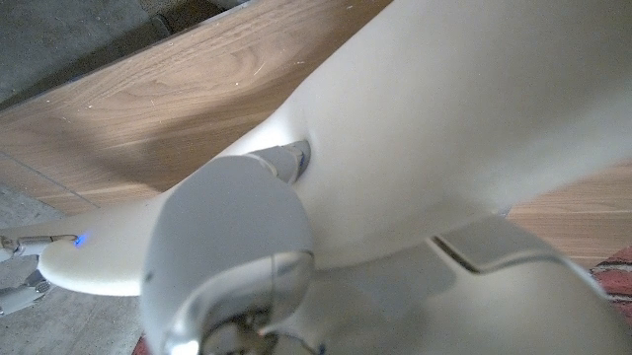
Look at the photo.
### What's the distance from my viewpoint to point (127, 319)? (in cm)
Approx. 94.1 centimeters

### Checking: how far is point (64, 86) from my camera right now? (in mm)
Approx. 339 millimeters

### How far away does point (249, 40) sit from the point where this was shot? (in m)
Approx. 0.244 meters

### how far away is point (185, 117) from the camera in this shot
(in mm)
Approx. 344 millimeters

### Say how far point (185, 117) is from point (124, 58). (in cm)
Approx. 9.3 centimeters

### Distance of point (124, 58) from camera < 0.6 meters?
Yes

